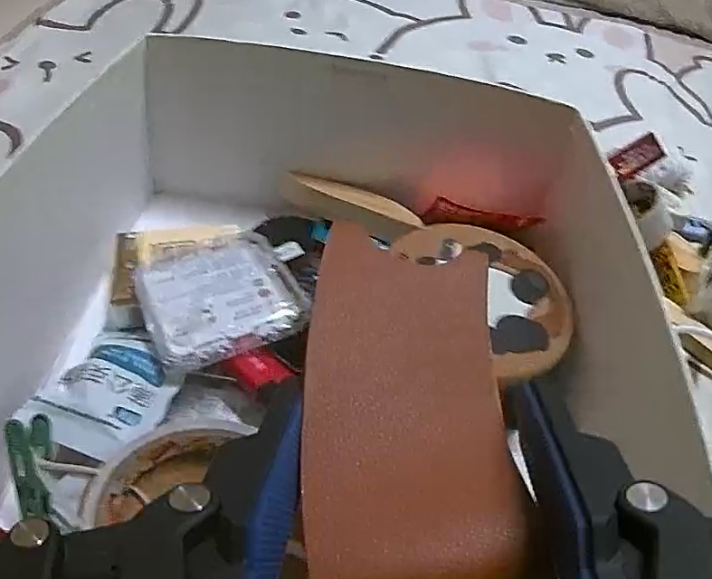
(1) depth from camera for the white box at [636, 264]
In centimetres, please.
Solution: 20.6
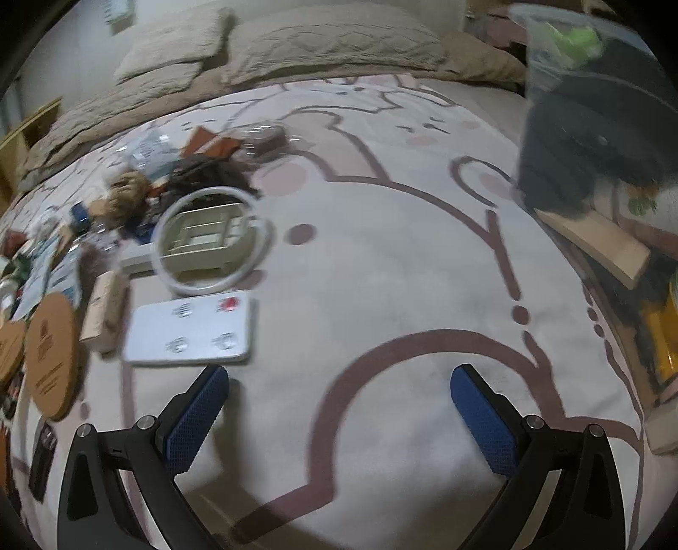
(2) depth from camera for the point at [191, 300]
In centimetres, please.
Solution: 13.5
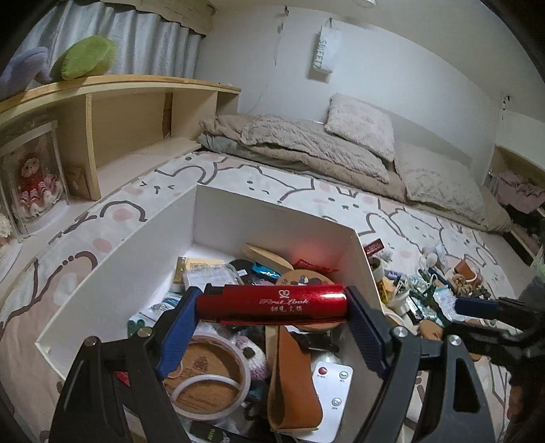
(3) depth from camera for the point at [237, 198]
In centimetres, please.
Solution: 31.4
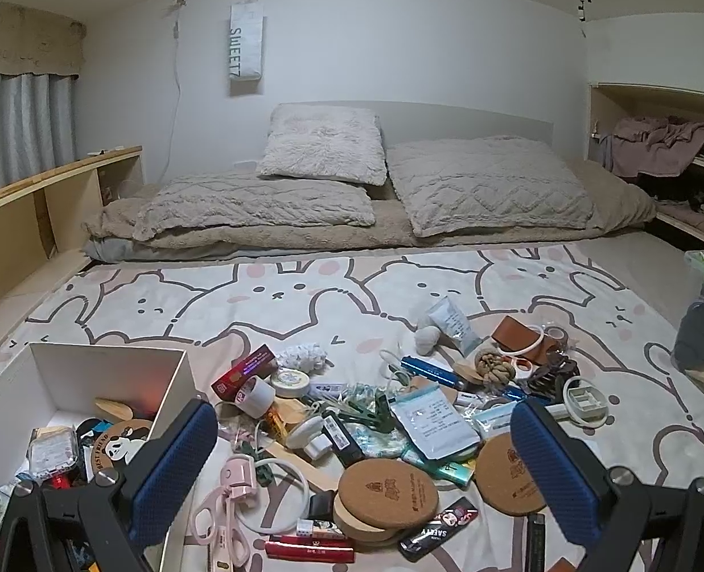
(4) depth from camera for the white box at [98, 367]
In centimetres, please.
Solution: 34.5
